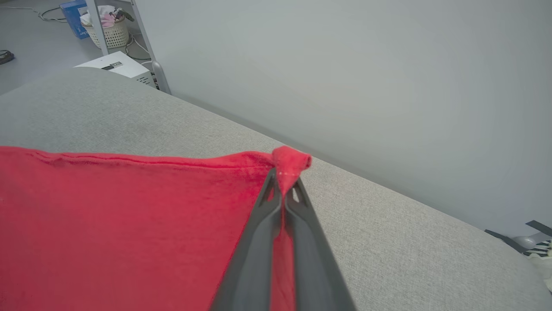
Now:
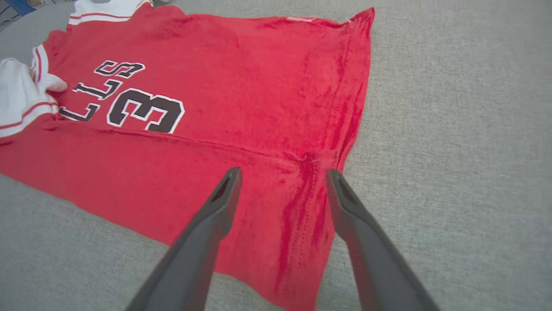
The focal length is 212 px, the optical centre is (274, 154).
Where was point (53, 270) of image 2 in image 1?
out of view
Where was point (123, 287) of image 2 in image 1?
out of view
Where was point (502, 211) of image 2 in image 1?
out of view
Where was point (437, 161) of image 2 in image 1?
out of view
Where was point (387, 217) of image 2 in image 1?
out of view
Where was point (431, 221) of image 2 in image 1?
out of view
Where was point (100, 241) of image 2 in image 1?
out of view
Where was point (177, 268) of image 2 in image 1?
on the gripper
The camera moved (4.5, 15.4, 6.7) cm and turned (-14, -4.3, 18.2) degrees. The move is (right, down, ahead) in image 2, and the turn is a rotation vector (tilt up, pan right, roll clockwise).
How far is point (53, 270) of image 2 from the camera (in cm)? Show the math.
Same point in image 1: out of view, so can't triangulate
Depth ≈ 16.6 cm
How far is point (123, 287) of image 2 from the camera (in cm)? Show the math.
Same point in image 1: out of view, so can't triangulate
Depth ≈ 15.1 cm
